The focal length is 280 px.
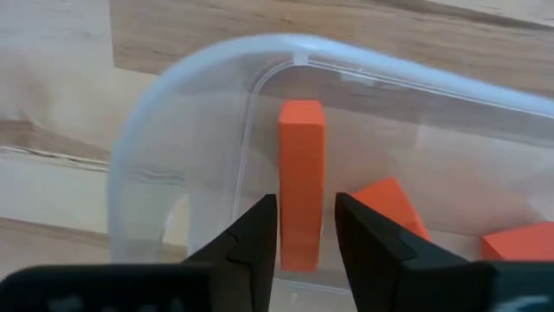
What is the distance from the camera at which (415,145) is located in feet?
0.410

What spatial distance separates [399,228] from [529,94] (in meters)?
0.091

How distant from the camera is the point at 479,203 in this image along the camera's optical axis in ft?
0.449

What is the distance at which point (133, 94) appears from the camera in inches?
4.64

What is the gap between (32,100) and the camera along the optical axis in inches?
4.72

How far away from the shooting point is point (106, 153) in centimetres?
13.0

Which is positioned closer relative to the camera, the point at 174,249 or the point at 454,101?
the point at 454,101

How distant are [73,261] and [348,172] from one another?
0.162m

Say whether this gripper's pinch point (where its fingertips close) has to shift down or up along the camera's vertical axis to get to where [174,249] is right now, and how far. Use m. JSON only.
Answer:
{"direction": "down", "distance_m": 0.032}

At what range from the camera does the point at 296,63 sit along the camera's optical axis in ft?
0.365

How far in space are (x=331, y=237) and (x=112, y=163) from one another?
11.5 cm

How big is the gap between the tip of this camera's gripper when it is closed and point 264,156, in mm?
33

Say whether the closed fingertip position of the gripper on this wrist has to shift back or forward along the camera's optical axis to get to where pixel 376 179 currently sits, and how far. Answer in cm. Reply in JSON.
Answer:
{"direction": "forward", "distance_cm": 2.4}

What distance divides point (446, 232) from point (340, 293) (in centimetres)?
6.9

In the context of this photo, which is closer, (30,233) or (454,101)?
(454,101)

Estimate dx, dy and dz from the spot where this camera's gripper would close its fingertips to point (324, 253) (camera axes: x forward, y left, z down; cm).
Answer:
(4.4, -1.2, 3.4)

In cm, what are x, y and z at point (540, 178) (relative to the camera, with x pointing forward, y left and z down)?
(13.1, -12.1, 1.0)

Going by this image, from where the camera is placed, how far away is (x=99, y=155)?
5.13 inches

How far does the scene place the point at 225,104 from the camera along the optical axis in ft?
0.390

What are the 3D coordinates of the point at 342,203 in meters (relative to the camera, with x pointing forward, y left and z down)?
(0.096, -0.020, 0.016)

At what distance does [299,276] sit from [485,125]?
0.394ft

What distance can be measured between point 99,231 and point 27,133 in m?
0.059

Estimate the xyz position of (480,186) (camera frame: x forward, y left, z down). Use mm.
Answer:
(133, -95, 14)

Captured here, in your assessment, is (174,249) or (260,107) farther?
(174,249)

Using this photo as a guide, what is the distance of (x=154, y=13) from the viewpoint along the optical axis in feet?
0.344
